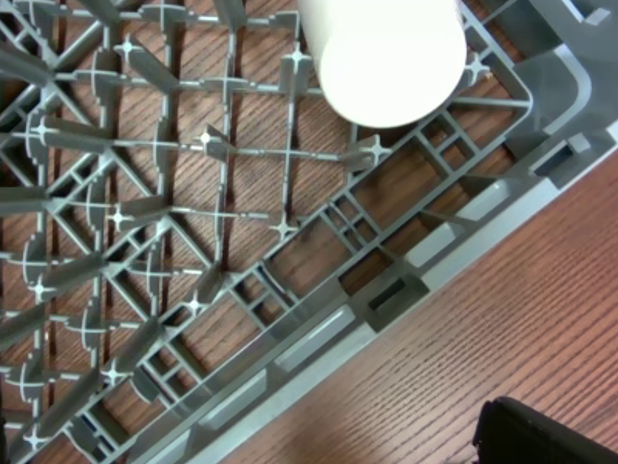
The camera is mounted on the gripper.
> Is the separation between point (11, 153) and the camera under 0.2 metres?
No
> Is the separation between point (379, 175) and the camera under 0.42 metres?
Yes
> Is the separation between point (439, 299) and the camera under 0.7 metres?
Yes
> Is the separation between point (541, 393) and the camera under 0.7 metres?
Yes
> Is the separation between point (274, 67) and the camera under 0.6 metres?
Yes
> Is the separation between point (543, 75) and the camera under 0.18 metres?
No
